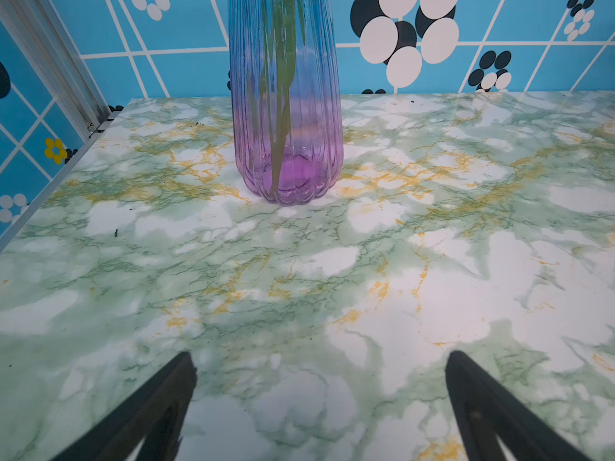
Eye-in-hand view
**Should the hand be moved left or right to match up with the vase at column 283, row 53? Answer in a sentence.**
I'm going with left.

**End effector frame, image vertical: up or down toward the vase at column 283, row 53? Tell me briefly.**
Up, toward the vase at column 283, row 53.

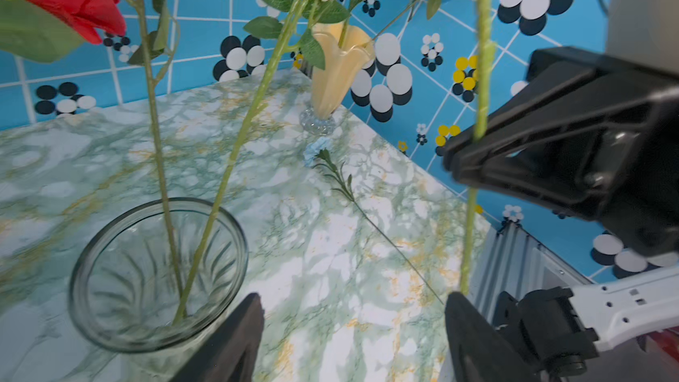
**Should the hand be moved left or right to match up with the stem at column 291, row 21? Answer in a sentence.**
I'm going with left.

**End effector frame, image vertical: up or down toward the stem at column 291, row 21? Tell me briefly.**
Up, toward the stem at column 291, row 21.

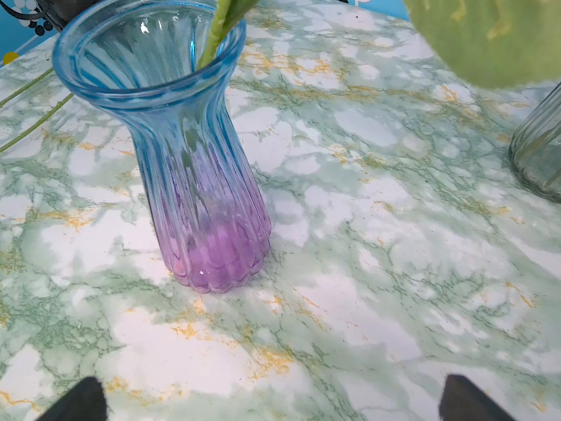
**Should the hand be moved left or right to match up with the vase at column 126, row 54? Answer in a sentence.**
I'm going with left.

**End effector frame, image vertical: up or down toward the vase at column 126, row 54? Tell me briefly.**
Up, toward the vase at column 126, row 54.

